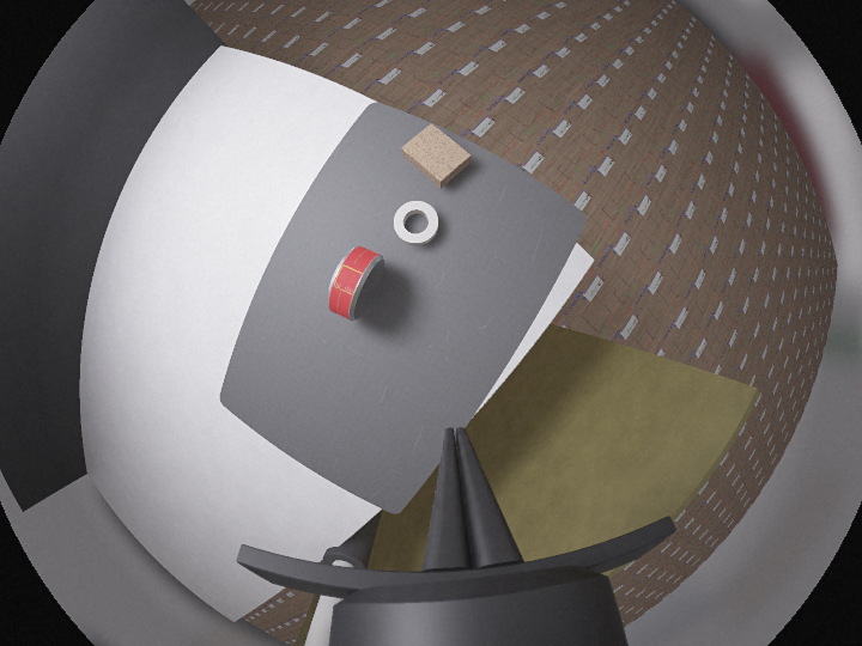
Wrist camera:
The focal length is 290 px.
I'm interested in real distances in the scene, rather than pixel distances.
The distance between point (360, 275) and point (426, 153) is 185 mm.
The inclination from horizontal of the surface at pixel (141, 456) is 0°.
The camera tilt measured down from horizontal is 84°.
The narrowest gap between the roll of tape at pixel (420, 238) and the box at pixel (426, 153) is 32 mm.
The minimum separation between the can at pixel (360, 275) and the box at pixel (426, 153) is 119 mm.
